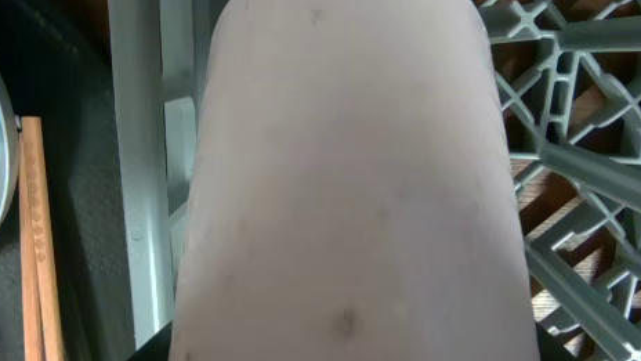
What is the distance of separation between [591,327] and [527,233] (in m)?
0.067

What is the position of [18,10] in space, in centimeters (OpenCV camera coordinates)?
(-14.2, -8.0, 21.3)

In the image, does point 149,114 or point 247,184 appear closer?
point 247,184

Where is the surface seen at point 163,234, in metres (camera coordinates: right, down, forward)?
(-0.047, 0.016, 0.137)

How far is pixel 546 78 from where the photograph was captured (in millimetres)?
200

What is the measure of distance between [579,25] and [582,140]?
5.7 cm

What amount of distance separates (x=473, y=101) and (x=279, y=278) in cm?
4.7

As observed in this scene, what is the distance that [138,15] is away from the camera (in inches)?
4.70

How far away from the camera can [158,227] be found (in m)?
0.136

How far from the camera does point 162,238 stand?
0.137 m

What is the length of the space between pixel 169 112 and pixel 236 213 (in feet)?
0.263

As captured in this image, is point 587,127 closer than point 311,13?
No

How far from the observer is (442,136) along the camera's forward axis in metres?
0.072

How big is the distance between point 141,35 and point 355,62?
0.246ft

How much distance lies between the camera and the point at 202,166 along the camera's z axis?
0.081 m

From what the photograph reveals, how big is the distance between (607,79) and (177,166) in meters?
0.189

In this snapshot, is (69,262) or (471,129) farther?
(69,262)

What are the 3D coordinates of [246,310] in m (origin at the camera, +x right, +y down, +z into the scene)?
(-0.010, 0.018, 0.062)

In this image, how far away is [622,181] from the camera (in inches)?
6.15

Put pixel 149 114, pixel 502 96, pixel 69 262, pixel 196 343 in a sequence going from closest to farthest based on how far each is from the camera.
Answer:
pixel 196 343 < pixel 149 114 < pixel 502 96 < pixel 69 262

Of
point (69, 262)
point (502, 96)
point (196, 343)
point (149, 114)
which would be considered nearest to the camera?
point (196, 343)

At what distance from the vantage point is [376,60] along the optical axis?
0.240ft

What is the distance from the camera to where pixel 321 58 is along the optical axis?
0.073 metres
